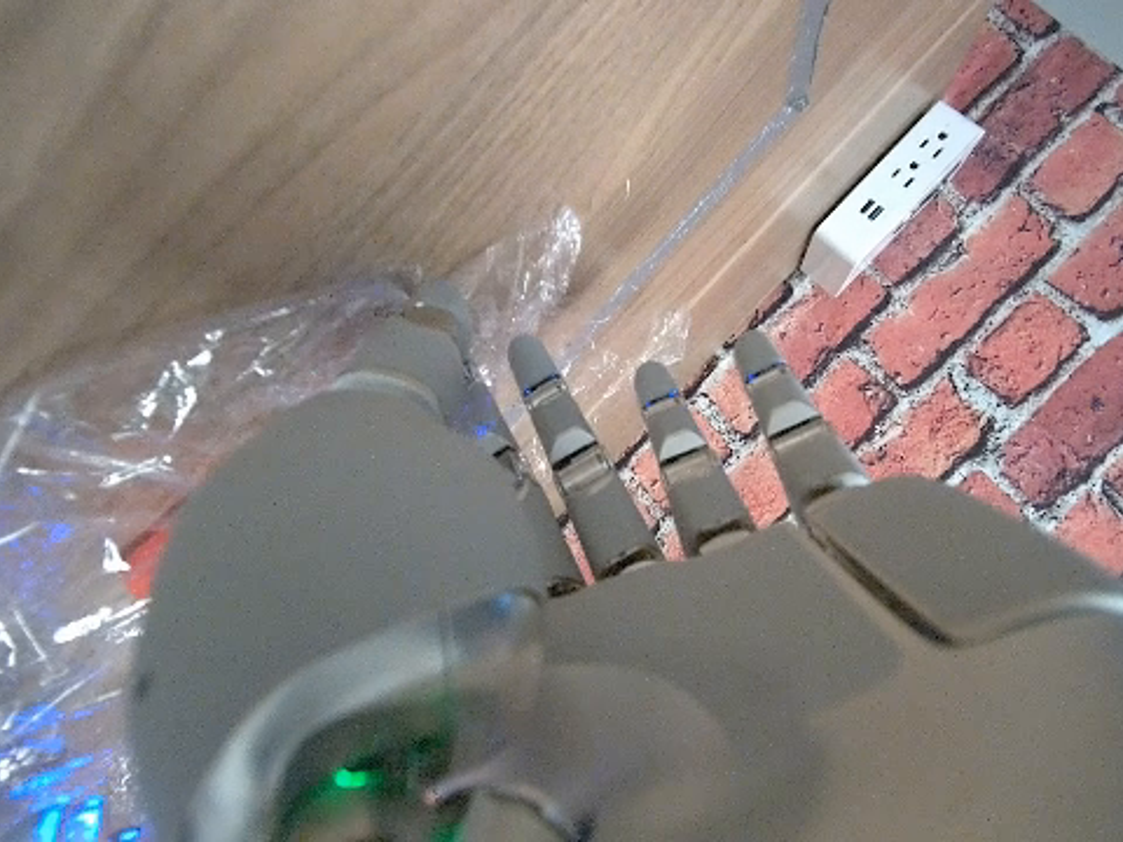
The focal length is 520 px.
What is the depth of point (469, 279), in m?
0.165
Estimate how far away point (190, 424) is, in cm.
12.3
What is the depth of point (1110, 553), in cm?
42.4
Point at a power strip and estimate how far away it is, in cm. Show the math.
Pixel: (885, 199)
Endpoints: (866, 177), (909, 216)
Span in pixels = √((909 - 866)² + (216 - 177)²) = 58 px
Real span ≈ 4.5 cm
Distance = focal length · real span / span in pixels = 520 · 4.5 / 58 = 40.3 cm
